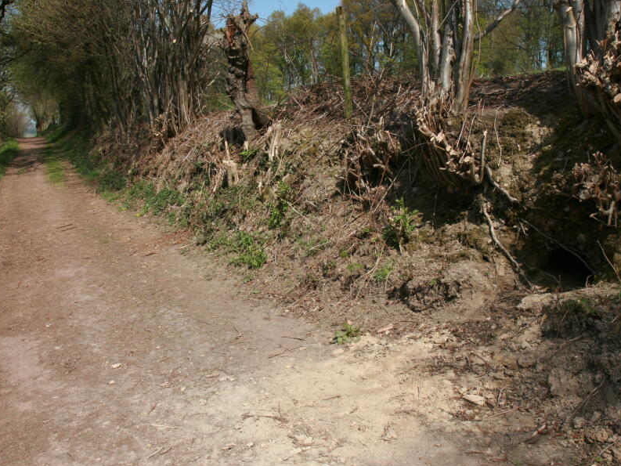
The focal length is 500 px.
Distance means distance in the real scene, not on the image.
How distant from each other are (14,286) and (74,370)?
3.24 meters

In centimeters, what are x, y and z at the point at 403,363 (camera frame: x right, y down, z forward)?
(88, 122, 464)

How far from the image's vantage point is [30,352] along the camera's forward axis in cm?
572

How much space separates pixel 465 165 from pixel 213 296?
390 cm

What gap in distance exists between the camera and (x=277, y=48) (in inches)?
385

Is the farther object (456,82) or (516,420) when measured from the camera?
(456,82)

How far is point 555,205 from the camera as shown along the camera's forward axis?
5149mm

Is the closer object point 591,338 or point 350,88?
point 591,338

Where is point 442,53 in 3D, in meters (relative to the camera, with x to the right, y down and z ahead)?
(1.79, -2.44, 6.63)

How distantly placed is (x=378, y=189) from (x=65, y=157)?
23.2 meters

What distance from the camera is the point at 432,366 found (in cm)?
444

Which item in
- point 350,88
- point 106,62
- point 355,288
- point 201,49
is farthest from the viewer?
point 106,62

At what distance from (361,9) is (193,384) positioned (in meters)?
22.1

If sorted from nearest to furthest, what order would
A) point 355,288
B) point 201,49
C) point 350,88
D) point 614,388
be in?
point 614,388 → point 355,288 → point 350,88 → point 201,49

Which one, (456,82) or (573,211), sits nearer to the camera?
(573,211)

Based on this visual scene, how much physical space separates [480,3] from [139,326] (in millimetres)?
6941

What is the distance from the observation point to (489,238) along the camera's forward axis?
5597 millimetres

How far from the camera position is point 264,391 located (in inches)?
178

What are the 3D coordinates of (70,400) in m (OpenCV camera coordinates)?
(-2.17, 1.52, 4.69)

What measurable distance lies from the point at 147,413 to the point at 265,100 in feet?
28.9

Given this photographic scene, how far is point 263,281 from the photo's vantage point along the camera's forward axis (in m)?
7.30

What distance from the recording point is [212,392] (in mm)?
4611

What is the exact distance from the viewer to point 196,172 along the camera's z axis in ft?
38.8
